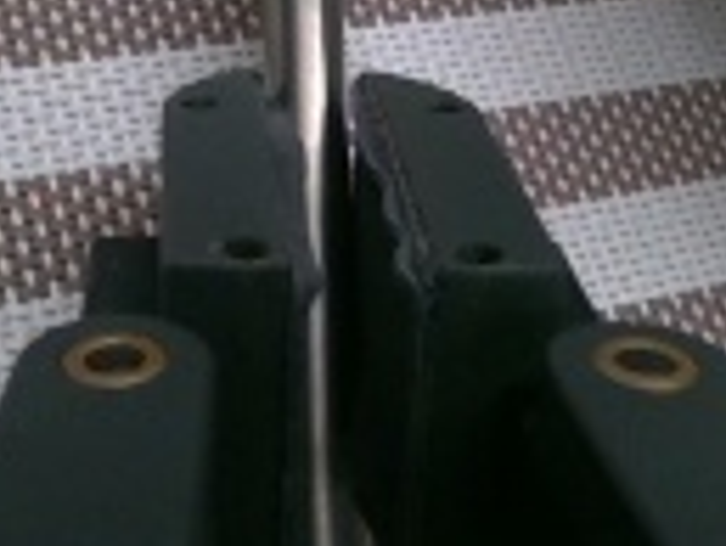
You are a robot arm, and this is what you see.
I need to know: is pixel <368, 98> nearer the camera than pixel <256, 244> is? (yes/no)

no

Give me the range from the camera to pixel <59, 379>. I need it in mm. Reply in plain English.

70 mm from the camera.

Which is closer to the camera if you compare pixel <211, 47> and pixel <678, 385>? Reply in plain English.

That would be pixel <678, 385>.

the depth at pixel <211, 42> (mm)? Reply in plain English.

120 mm or so.

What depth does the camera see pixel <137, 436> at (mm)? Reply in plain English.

It's roughly 66 mm from the lens.

